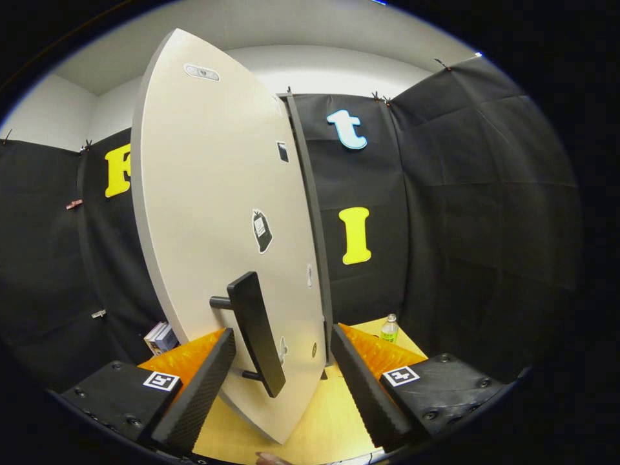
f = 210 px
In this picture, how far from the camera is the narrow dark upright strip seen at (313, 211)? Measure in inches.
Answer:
18.0 in
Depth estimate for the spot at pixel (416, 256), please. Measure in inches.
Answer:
42.9 in
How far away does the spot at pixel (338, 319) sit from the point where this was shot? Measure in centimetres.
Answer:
111.4 cm
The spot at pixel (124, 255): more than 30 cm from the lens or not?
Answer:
Yes
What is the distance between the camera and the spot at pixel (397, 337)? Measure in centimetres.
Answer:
72.5 cm
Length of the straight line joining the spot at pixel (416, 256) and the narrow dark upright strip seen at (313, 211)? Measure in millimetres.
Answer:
897 mm
